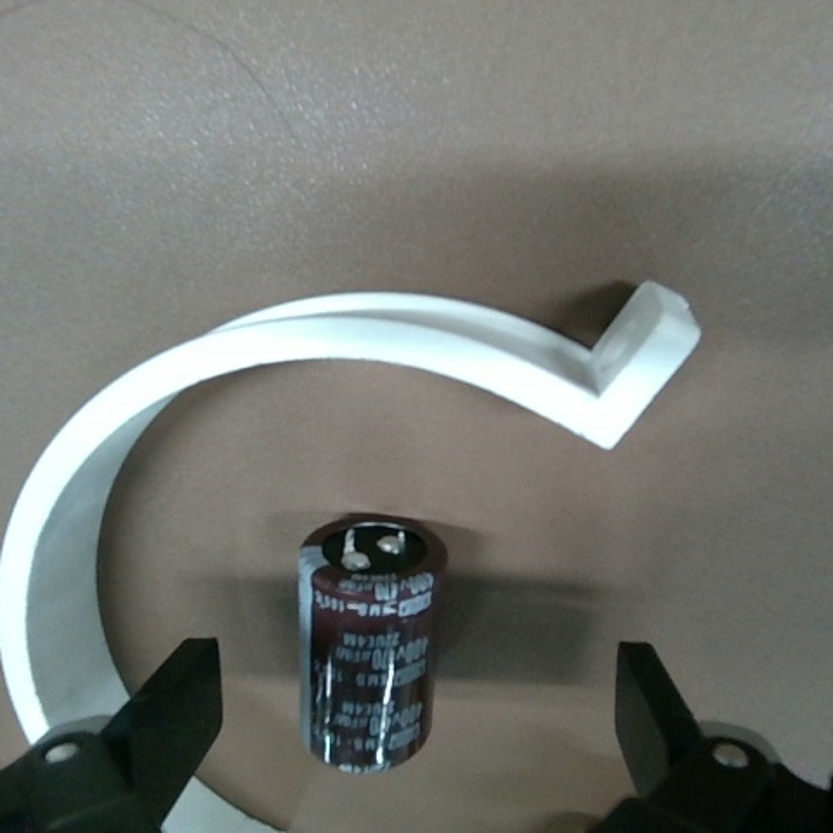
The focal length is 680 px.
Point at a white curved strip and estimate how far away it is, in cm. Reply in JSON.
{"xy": [59, 669], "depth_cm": 15.2}
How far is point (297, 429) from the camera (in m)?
0.146
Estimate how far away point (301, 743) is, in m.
0.175
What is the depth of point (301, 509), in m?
0.153
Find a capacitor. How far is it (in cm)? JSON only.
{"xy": [372, 571], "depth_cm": 13.1}
